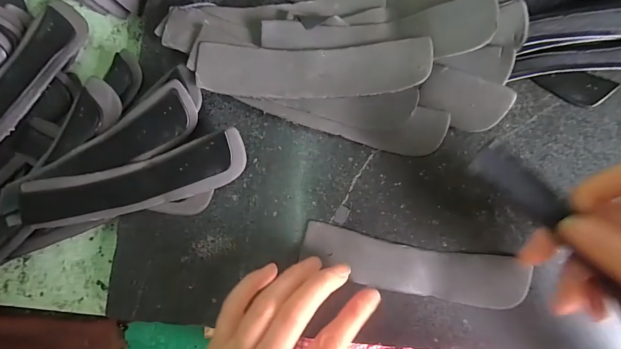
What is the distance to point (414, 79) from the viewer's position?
229 millimetres

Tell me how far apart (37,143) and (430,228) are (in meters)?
0.328

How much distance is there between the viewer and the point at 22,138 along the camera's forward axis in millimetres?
270

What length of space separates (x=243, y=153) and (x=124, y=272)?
0.133 m

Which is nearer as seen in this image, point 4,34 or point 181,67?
point 181,67

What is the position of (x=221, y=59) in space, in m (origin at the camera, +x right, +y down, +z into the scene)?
(-0.067, -0.087, 0.242)

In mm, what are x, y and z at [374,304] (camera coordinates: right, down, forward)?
(43, 88, 218)

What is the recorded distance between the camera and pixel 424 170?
0.825 ft

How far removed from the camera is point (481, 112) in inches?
9.45

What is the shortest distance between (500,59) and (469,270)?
0.516 feet

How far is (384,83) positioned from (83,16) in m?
0.275

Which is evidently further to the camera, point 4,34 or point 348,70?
point 4,34

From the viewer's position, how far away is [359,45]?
0.790 ft

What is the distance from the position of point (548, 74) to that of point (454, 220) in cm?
13.7

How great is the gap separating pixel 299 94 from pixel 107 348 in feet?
0.893

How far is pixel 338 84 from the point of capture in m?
0.240

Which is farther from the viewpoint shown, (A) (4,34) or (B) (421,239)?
(A) (4,34)

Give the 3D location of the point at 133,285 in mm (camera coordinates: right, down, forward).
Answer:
(-137, 86, 249)

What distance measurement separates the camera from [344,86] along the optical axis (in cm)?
24.0

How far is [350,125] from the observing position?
245 mm

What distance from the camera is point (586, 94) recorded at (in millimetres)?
249
